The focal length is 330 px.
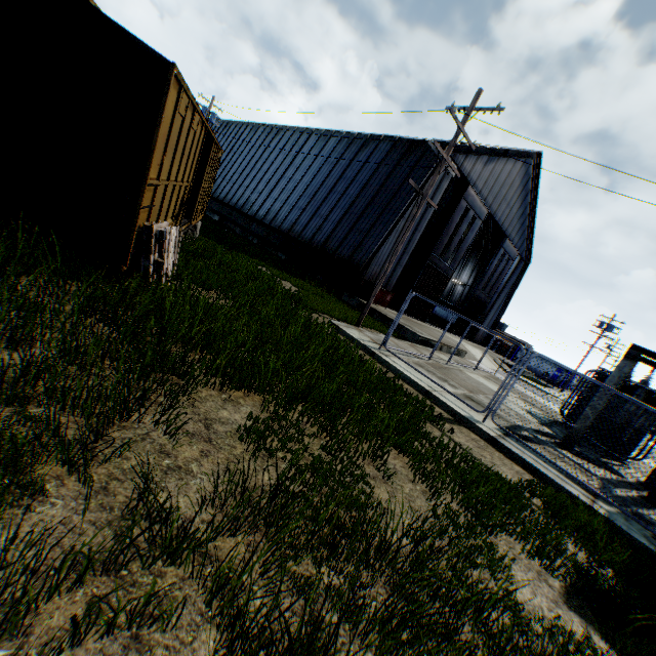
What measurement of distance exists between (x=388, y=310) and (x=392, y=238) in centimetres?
486

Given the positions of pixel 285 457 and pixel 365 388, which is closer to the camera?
pixel 285 457

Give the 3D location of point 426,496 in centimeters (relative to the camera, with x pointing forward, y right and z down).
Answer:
(427, 129, 219)

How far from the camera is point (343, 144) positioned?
26.4m

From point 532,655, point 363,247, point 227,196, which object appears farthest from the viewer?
point 227,196

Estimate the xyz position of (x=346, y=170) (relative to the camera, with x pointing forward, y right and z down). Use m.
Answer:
(24.89, 1.44, -11.94)

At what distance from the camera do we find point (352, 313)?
53.1 feet

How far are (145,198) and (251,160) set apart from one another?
1312 inches

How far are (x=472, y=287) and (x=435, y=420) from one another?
1518 inches

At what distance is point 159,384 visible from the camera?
3539 mm

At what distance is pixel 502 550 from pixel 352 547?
7.68 ft

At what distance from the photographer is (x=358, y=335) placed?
11.5 metres

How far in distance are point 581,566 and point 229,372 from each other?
16.6 ft

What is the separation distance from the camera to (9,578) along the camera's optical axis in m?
1.60

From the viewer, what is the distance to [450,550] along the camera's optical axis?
3.49 meters

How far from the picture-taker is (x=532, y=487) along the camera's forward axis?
233 inches

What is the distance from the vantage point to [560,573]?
3828 mm

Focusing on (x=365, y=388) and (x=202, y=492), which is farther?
(x=365, y=388)

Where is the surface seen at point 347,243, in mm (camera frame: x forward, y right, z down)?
(21938, 1337, -5656)

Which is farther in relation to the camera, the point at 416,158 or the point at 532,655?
the point at 416,158

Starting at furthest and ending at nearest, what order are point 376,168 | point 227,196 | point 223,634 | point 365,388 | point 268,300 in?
point 227,196 → point 376,168 → point 268,300 → point 365,388 → point 223,634

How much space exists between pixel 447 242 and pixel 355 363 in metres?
22.8

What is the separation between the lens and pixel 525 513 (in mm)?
5160
